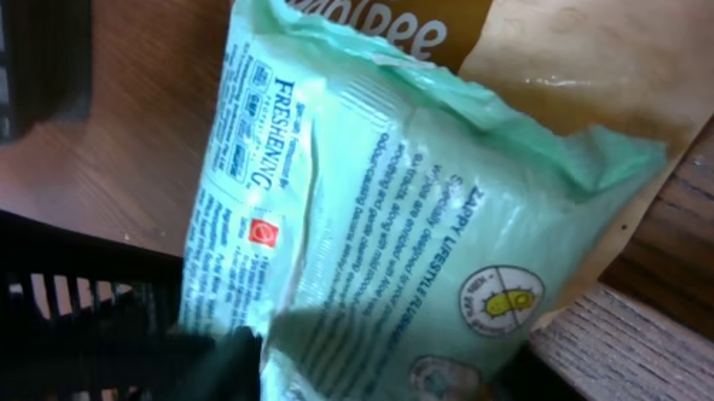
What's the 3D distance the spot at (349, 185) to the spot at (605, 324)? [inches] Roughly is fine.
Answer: roughly 3in
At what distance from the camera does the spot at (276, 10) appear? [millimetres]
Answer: 92mm from the camera.
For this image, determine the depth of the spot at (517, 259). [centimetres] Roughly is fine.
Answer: The spot at (517, 259) sits about 7cm away.
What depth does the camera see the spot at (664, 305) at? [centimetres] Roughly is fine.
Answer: Its depth is about 10cm.
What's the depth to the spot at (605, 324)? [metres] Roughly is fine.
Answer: Somewhere near 0.11m.
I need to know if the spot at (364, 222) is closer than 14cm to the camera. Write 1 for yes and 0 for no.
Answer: 1
